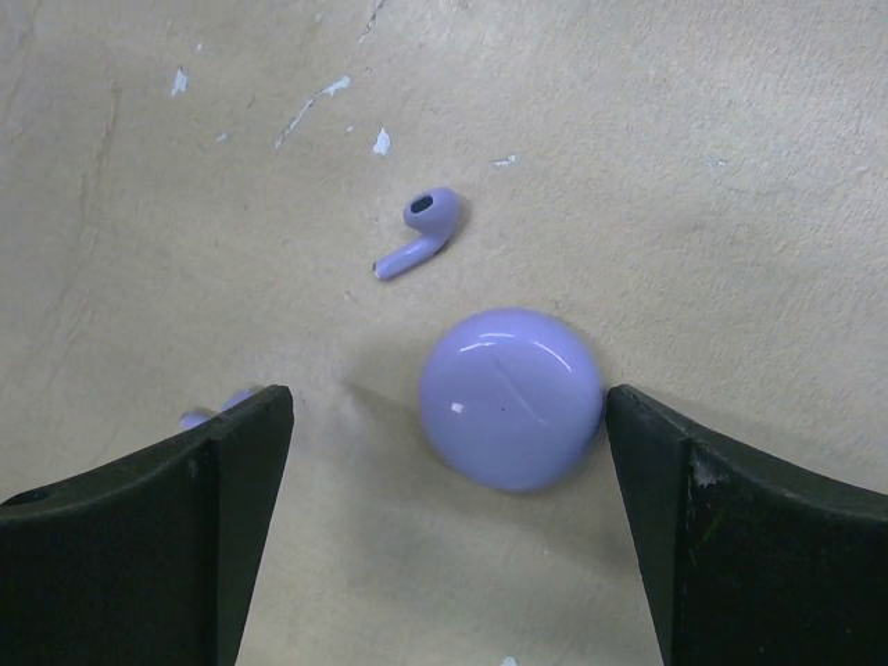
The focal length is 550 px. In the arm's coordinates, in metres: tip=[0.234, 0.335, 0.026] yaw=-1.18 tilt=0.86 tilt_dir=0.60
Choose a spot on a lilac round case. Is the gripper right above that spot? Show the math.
Lilac round case: at (509, 382)
Where the gripper would land: (449, 398)
Gap right in the image ≈ 0.017 m
Gap up in the image ≈ 0.005 m
Image right, in the arm's axes = (cos(yaw), sin(yaw)) = (cos(-1.18), sin(-1.18)) = (0.381, -0.925)
Image up, in the arm's axes = (-sin(yaw), cos(yaw)) = (0.925, 0.381)
Move = gap right × image right + gap up × image up = 0.017 × (0.381, -0.925) + 0.005 × (0.925, 0.381) = (0.011, -0.014) m
Goal = tip + move = (0.234, 0.335) + (0.011, -0.014) = (0.245, 0.321) m
Distance to move = √(0.011² + (-0.014)²) = 0.018 m
Lined up (within 0.02 m)? 0.018 < 0.02, so yes
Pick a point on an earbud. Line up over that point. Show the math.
Earbud: at (433, 214)
Where the gripper would land: (449, 398)
Gap right in the image ≈ -0.003 m
Gap up in the image ≈ 0.049 m
Image right, in the arm's axes = (cos(yaw), sin(yaw)) = (cos(-1.18), sin(-1.18)) = (0.381, -0.925)
Image up, in the arm's axes = (-sin(yaw), cos(yaw)) = (0.925, 0.381)
Move = gap right × image right + gap up × image up = -0.003 × (0.381, -0.925) + 0.049 × (0.925, 0.381) = (0.044, 0.021) m
Goal = tip + move = (0.234, 0.335) + (0.044, 0.021) = (0.278, 0.356) m
Distance to move = √(0.044² + 0.021²) = 0.049 m
Lined up to begin with (within 0.02 m)? 0.049 ≥ 0.02, so no
